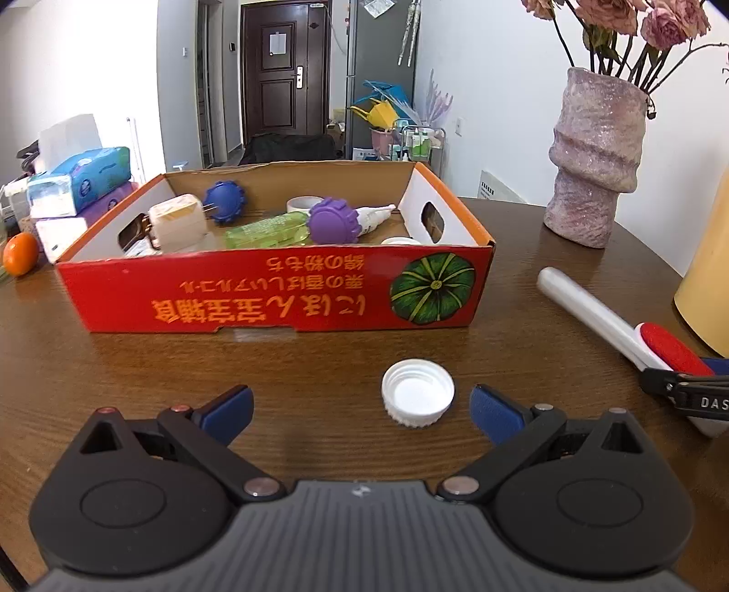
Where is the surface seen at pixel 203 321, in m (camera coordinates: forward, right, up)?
(0.226, -0.114, -0.013)

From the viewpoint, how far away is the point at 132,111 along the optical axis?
184.6 centimetres

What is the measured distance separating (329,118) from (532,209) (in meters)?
4.215

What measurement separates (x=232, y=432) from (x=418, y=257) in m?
0.147

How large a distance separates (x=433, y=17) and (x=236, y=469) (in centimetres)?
266.1

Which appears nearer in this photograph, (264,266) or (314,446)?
(314,446)

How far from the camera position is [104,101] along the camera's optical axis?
5.660ft

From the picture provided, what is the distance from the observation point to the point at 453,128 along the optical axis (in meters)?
1.621

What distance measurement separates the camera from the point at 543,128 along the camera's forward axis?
0.844 m

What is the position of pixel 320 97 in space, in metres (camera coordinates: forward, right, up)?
(3.819, -0.547, 2.666)

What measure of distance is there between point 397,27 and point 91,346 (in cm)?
296.8

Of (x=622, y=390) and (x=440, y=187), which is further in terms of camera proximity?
(x=440, y=187)

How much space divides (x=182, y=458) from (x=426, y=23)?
2.845m

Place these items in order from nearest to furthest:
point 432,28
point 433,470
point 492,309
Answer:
point 433,470, point 492,309, point 432,28

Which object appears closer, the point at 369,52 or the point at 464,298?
the point at 464,298

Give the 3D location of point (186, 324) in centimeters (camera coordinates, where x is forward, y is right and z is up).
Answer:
(22.6, -12.9, -1.5)

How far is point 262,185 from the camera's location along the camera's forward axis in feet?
1.268

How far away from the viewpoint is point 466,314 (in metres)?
0.244

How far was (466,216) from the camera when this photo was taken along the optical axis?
251 mm

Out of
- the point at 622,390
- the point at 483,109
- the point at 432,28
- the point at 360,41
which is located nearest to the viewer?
the point at 622,390

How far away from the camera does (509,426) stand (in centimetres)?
10.0

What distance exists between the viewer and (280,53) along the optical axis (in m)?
3.407

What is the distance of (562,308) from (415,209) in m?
0.189
